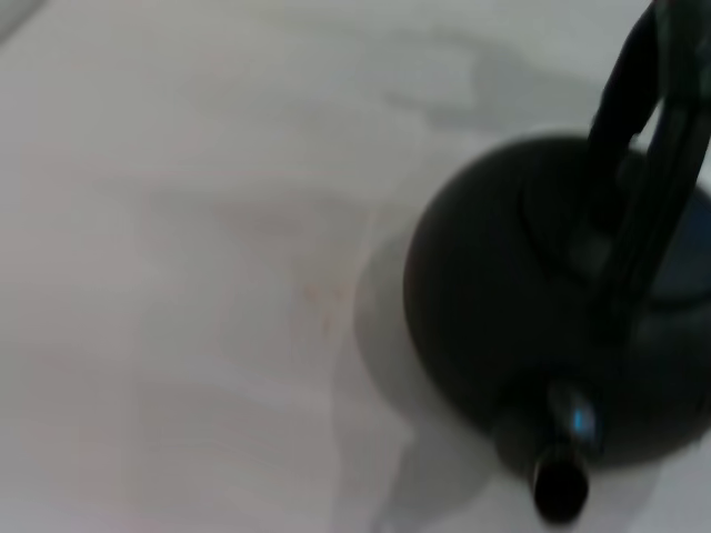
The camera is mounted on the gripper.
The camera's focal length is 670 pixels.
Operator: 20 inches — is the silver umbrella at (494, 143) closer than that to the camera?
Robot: I don't see a silver umbrella.
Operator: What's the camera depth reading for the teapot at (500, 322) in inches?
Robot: 8.1 inches
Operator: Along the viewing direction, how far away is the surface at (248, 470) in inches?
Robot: 9.3 inches
